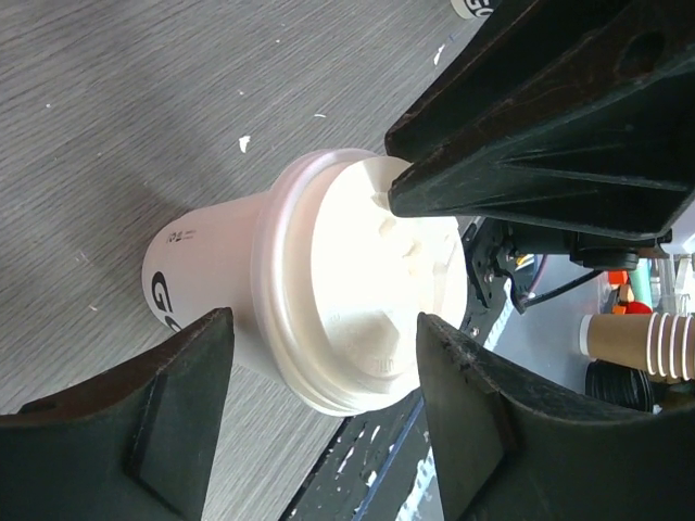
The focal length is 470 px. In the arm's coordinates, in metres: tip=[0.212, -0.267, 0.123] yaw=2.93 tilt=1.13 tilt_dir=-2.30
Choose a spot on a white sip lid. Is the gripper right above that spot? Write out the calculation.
White sip lid: at (367, 270)
Where the gripper would land: (323, 319)
Offset right in the image ~ 0.006 m
Offset up in the image ~ 0.016 m
Image right, in the arm's axes = (cos(yaw), sin(yaw)) = (cos(2.93), sin(2.93)) = (-0.978, 0.210)
Image up, in the arm's axes = (-sin(yaw), cos(yaw)) = (-0.210, -0.978)
Move = offset right * image right + offset up * image up = 0.006 * (-0.978, 0.210) + 0.016 * (-0.210, -0.978) = (-0.009, -0.014) m
New position = tip + move = (0.212, -0.267) + (-0.009, -0.014) = (0.203, -0.281) m
Length of the move = sqrt((-0.009)**2 + (-0.014)**2) = 0.017 m
Lined up (within 0.02 m)? 0.017 < 0.02, so yes
